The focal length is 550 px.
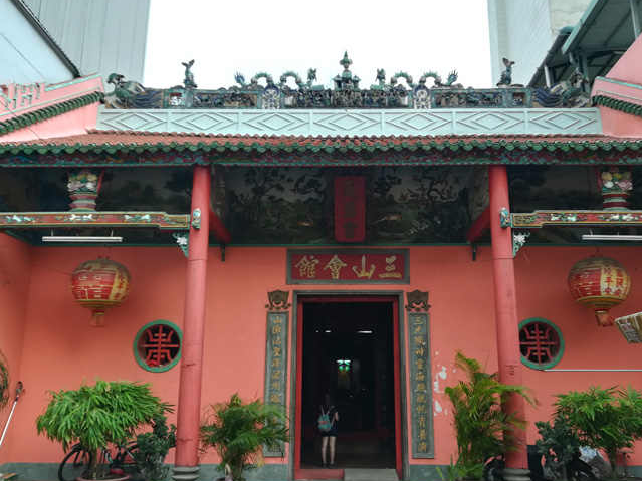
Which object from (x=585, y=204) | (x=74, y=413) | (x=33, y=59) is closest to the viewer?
(x=74, y=413)

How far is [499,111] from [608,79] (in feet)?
7.07

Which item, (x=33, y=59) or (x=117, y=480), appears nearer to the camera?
(x=117, y=480)

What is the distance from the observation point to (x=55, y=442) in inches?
331

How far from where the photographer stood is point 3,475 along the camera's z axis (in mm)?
7406

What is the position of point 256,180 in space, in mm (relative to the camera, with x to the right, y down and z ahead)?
(-1055, -992, 9105)

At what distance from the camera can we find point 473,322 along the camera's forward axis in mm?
8768

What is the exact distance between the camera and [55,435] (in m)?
6.16

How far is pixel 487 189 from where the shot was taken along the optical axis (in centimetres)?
790

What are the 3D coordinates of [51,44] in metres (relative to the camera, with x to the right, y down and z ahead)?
(-5.57, -4.06, 11.60)

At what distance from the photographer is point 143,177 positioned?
895 centimetres

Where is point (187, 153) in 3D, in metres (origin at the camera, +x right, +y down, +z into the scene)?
(-1.78, -1.17, 7.43)

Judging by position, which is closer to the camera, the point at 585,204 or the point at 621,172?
the point at 621,172

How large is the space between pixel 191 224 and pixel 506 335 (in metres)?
4.30

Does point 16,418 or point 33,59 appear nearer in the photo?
point 16,418

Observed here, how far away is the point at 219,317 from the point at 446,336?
3.66 meters

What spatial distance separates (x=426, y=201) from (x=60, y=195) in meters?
6.03

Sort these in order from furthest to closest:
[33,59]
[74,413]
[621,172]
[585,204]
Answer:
[33,59] > [585,204] > [621,172] > [74,413]

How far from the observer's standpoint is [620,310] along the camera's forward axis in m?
8.71

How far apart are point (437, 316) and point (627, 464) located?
3497mm

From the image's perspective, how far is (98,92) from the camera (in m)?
10.4

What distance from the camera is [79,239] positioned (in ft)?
25.5

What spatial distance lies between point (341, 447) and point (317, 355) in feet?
8.03
